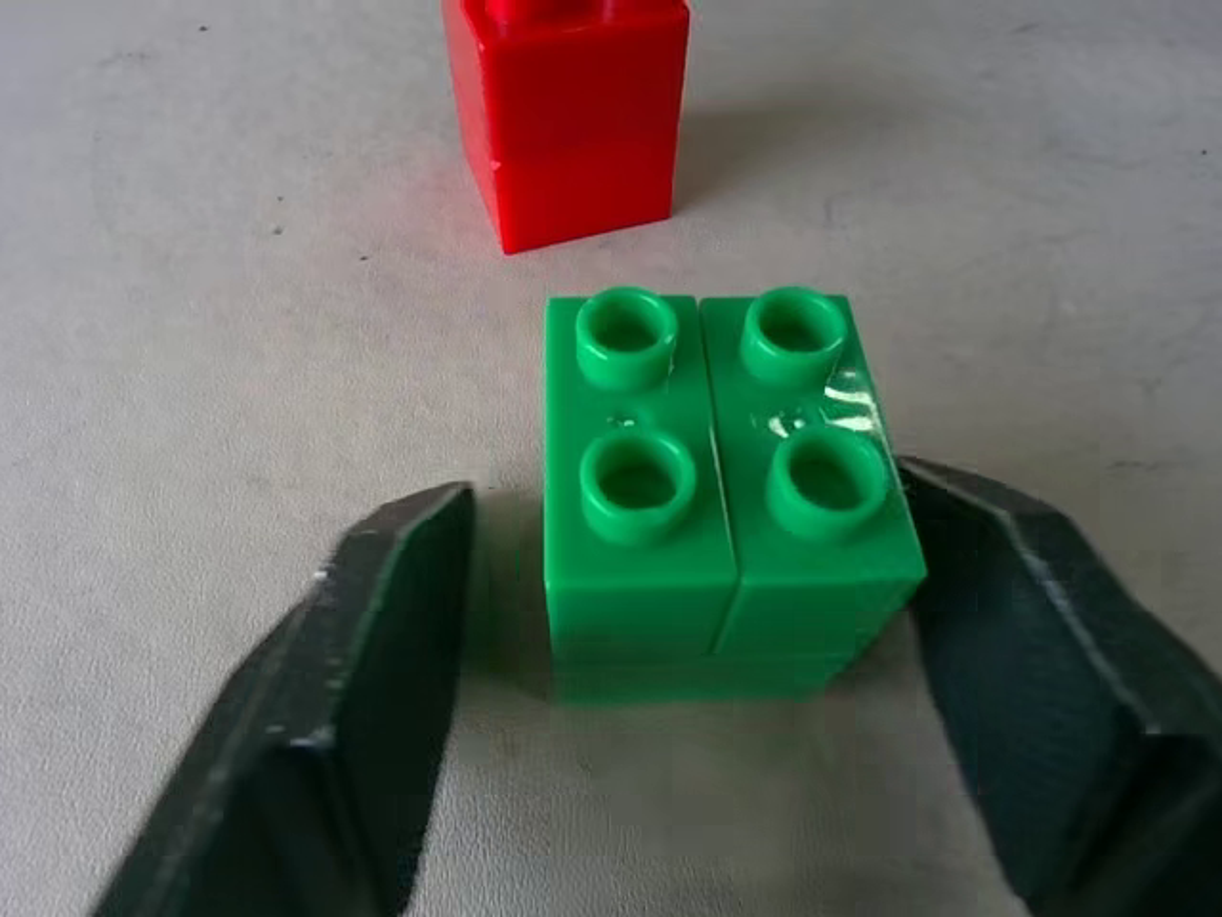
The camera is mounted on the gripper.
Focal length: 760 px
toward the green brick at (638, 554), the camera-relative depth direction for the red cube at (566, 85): closer
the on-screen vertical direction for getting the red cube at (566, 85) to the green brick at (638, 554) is down
